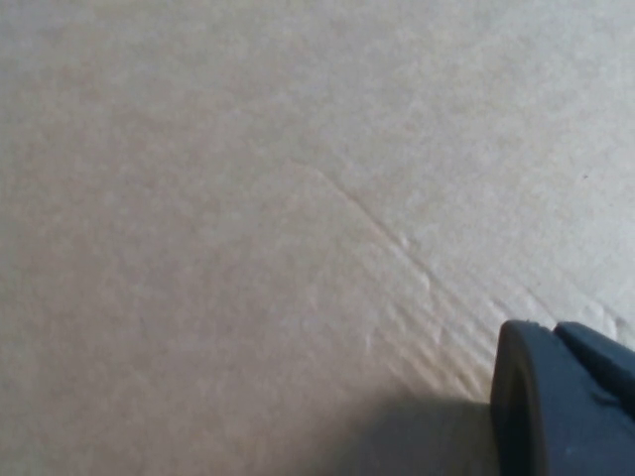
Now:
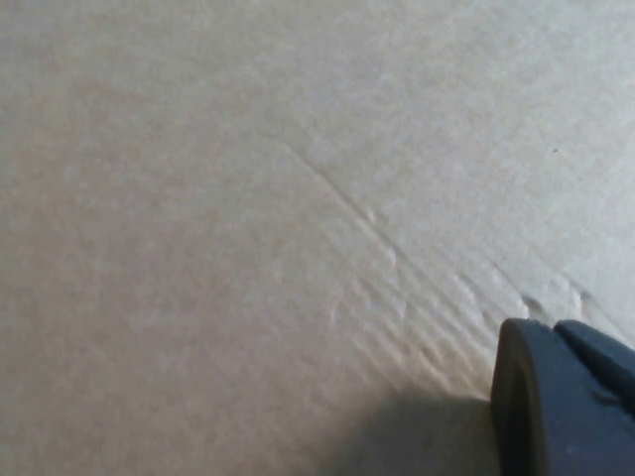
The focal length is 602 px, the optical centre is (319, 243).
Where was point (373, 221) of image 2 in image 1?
[406, 246]
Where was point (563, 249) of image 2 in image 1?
[596, 275]
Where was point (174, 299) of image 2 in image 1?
[212, 324]
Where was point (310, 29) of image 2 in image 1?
[340, 58]
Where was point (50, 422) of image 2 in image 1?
[92, 447]
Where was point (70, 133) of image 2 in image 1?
[111, 160]
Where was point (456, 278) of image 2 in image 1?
[491, 303]
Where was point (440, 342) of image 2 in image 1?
[476, 369]
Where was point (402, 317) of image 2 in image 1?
[437, 343]
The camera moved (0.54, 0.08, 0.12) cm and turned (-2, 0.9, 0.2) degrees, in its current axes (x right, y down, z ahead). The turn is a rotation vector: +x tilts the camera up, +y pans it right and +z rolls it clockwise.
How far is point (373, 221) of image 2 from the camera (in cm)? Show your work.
Same point in image 1: (406, 246)
Lens distortion: small
With the camera's turn undone = (406, 246) rotated by (2, -0.9, -0.2) degrees = (396, 225)
Shift in x = 396 - 373 = 23 px
Pixels from centre = 396 - 319 = 77 px
Depth = (focal length · move right - pixels from centre · move ahead) / shift = (602 · 0.54 - 77 · 0.12) / 23 = (325.08 - 9.24) / 23 = 315.84 / 23 = 13.7 cm
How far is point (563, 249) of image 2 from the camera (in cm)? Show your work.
Same point in image 1: (596, 275)
Lens distortion: small
With the camera's turn undone = (596, 275) rotated by (2, -0.9, -0.2) degrees = (584, 253)
Shift in x = 584 - 563 = 21 px
Pixels from centre = 584 - 319 = 265 px
Depth = (focal length · move right - pixels from centre · move ahead) / shift = (602 · 0.54 - 265 · 0.12) / 21 = (325.08 - 31.8) / 21 = 293.28 / 21 = 14.0 cm
